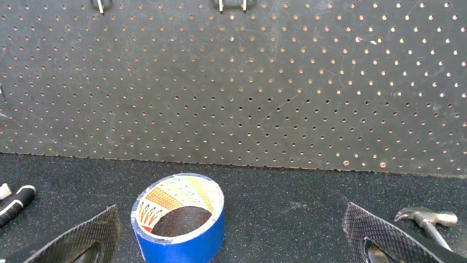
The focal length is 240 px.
Input: Tell me the horizontal and vertical moves to align the end effector with the tape roll. Round it. Write numbers in words.
Output: Seven centimetres to the left; fifteen centimetres down.
Input: Say whether the arm needs to shift left or right to align with the pegboard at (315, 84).
Output: Right.
Input: In this picture, how far from the camera is the tape roll? Round it. Write numbers in words.
Output: Twenty-nine centimetres.
